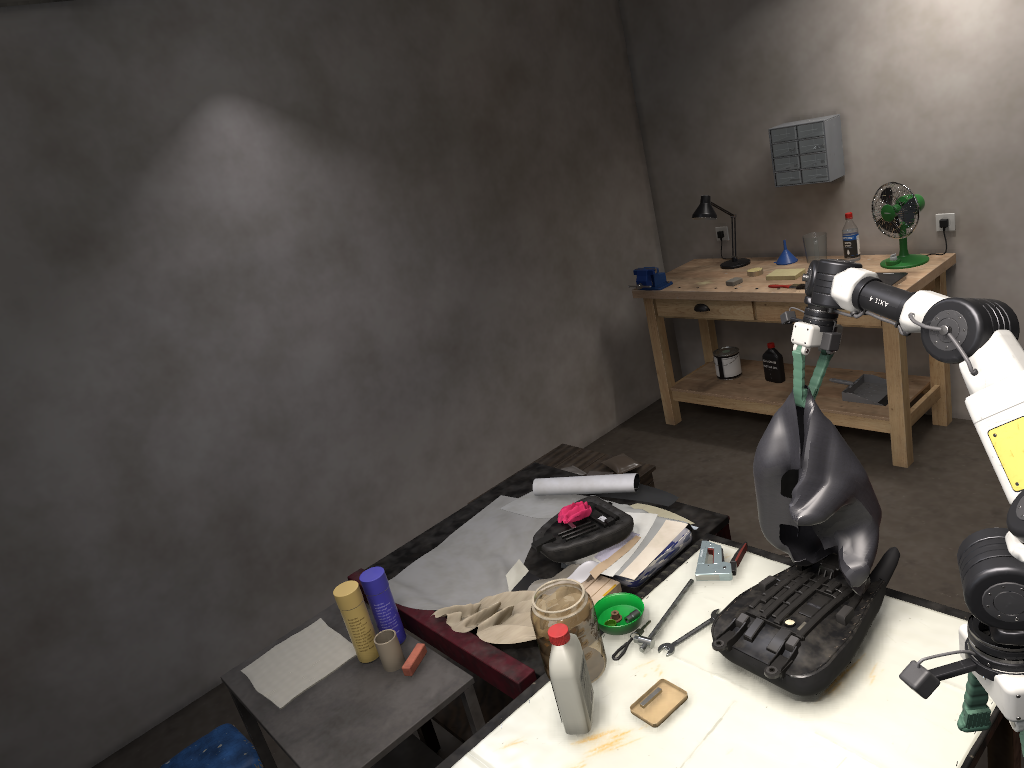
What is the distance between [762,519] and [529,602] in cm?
65.5

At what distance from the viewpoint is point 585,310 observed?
4.482 m

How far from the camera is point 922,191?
11.738 ft

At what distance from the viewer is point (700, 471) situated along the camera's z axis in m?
3.997

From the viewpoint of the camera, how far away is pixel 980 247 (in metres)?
3.489

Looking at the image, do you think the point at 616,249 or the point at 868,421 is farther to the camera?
the point at 616,249

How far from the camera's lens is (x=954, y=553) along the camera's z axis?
293.6 centimetres

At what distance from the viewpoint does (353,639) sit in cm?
201.2

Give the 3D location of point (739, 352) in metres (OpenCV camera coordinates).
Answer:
(1.435, -0.199, 4.735)

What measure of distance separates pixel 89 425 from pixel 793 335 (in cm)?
254.0

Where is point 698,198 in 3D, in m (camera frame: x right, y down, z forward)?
(1.120, -1.114, 4.511)

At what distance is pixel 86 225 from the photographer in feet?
9.018

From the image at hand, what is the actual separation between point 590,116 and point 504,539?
113.35 inches

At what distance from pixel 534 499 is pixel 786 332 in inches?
98.87

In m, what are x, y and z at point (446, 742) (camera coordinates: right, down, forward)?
(-0.231, 1.264, 2.647)

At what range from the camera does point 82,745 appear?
2930mm

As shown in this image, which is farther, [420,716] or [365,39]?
[365,39]

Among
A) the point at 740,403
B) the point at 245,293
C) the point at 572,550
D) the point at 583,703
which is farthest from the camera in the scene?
the point at 740,403

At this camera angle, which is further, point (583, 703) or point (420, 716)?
point (420, 716)

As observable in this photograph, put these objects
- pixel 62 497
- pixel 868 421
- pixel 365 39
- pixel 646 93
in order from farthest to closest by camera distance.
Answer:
1. pixel 646 93
2. pixel 868 421
3. pixel 365 39
4. pixel 62 497

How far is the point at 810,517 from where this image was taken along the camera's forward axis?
1.497 m

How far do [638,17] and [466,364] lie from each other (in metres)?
2.264

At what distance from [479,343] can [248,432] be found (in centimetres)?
129.7
